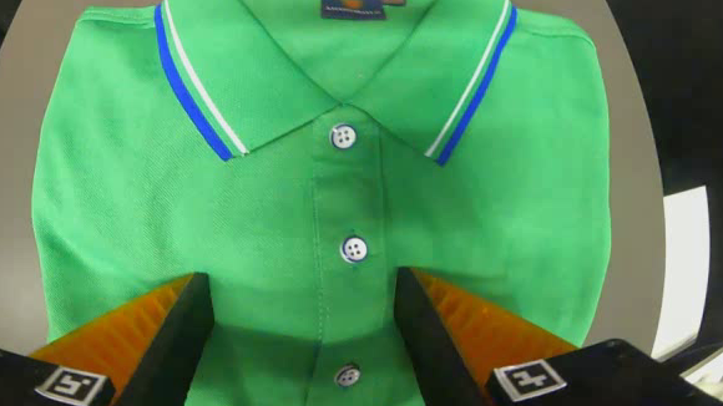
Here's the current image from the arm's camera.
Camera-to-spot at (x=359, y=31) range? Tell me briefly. About 7 in.
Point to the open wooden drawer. I don't see any open wooden drawer in this image.
